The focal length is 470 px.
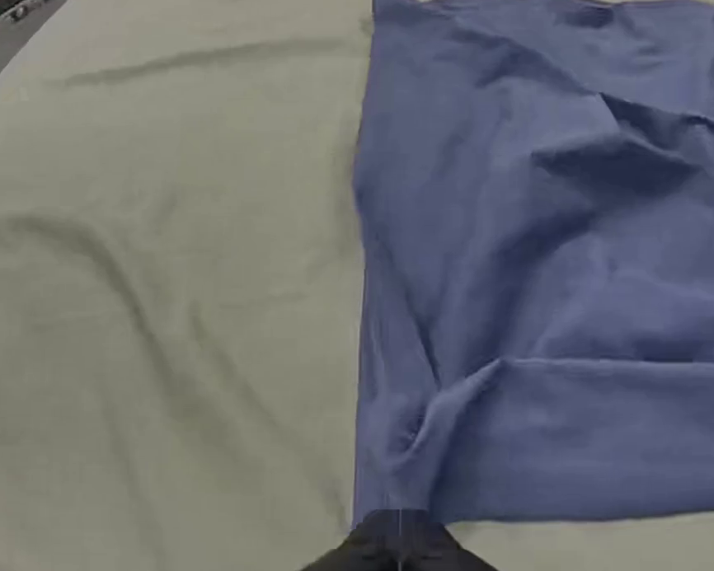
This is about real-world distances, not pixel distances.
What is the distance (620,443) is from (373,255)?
16.8cm

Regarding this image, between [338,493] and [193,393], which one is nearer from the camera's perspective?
[338,493]

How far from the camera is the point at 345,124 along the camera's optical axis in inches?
13.57

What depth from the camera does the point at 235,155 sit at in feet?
1.172

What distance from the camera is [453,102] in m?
0.331

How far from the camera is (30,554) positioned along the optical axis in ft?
0.746

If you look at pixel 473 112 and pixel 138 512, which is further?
pixel 473 112

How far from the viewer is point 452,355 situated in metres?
0.225

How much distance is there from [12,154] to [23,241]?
8.55 inches

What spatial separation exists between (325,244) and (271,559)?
0.596 feet

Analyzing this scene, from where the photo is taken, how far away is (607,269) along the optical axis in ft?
0.745

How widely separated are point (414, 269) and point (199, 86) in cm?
32.2

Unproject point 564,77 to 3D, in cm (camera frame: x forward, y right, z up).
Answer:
(31.3, 15.4, 16.2)

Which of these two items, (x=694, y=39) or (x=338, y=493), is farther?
(x=694, y=39)

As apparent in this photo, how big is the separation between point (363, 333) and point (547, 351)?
9.6 centimetres

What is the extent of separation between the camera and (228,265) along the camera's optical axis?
0.978 ft

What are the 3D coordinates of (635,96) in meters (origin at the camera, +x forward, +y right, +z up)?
(0.302, 0.210, 0.150)

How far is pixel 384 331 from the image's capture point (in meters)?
0.245

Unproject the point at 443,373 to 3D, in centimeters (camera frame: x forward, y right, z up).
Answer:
(22.2, 4.2, -4.3)

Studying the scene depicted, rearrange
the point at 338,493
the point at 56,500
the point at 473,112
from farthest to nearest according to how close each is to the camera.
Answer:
1. the point at 473,112
2. the point at 56,500
3. the point at 338,493

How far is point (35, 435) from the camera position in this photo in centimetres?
27.0

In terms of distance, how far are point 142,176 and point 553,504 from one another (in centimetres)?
38.7

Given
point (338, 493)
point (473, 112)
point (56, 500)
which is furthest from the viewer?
point (473, 112)
